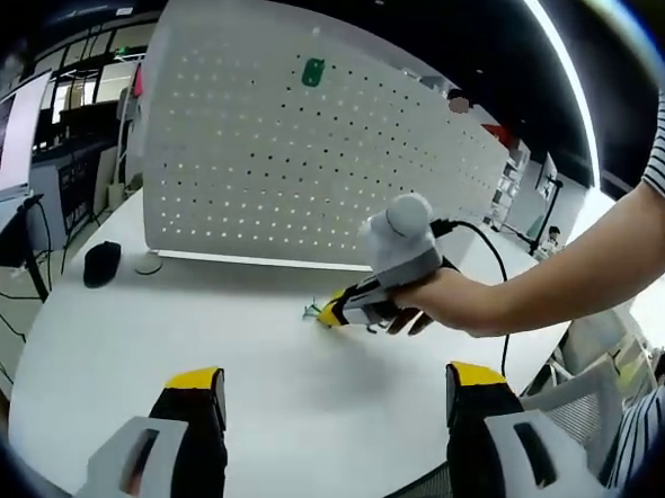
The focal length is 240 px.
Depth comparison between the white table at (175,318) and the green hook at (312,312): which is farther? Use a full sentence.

Measured from the camera, the farther of the white table at (175,318) and the green hook at (312,312) is the green hook.

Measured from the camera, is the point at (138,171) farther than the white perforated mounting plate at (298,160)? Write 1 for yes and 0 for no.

1

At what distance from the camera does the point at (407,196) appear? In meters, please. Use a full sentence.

Seen from the camera, the point at (407,196) lies at a depth of 0.195 meters.

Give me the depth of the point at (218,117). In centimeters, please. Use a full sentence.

The z-distance from the camera to the point at (218,117) is 26.0 centimeters.

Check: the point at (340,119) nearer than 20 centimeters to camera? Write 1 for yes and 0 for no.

0

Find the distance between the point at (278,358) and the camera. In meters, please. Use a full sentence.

The camera sees the point at (278,358) at a depth of 0.246 meters.

